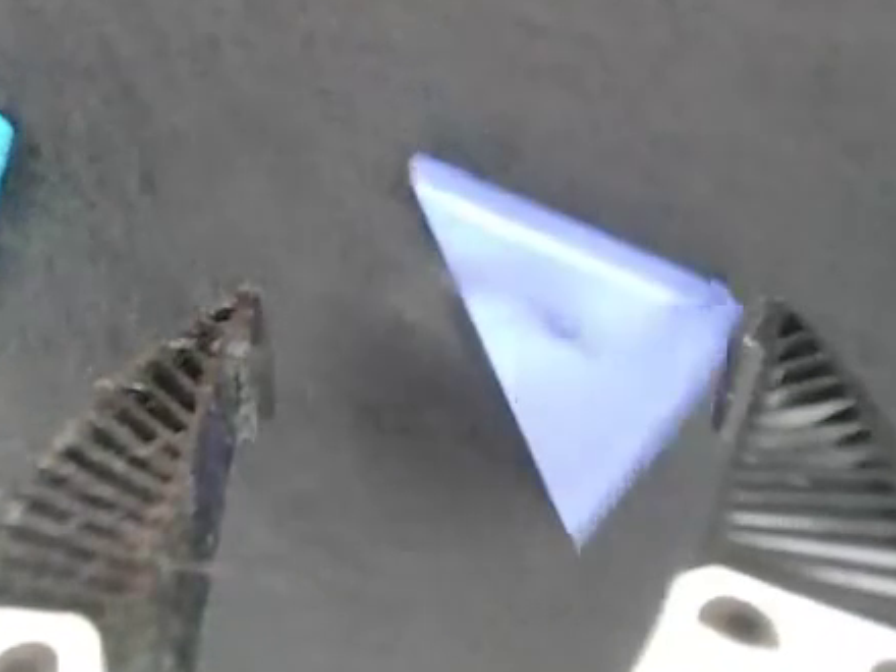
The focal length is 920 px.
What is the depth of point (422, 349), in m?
0.149
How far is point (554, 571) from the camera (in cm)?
16.7
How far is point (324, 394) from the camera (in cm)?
15.9
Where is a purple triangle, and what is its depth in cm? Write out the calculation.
Location: (583, 341)
Opposite edges: (488, 355), (683, 268)
Apparent size = √((683 - 488)² + (355 - 268)²) = 214 px
Actual size ≈ 3.2 cm
Distance = focal length · actual size / apparent size = 920 · 3.2 / 214 = 13.8 cm
